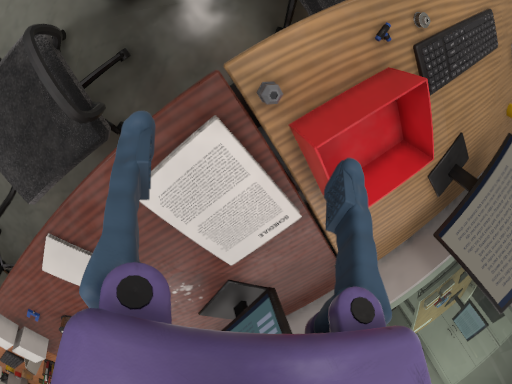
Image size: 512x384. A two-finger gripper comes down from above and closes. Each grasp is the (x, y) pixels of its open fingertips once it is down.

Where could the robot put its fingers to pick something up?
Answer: [[418, 7], [420, 32]]

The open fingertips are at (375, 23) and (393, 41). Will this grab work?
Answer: Yes

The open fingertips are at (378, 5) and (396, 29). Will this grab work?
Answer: No

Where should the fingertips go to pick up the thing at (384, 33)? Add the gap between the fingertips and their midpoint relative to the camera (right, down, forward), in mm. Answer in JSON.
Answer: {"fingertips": [[376, 25], [390, 44]], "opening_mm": 54, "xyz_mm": [254, -313, 378]}

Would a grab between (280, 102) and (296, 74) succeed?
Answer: No

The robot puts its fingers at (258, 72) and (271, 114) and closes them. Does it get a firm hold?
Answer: Yes

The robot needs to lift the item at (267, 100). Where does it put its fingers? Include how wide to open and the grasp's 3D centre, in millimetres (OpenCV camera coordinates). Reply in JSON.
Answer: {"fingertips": [[259, 106], [277, 78]], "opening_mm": 58, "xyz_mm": [21, -169, 397]}

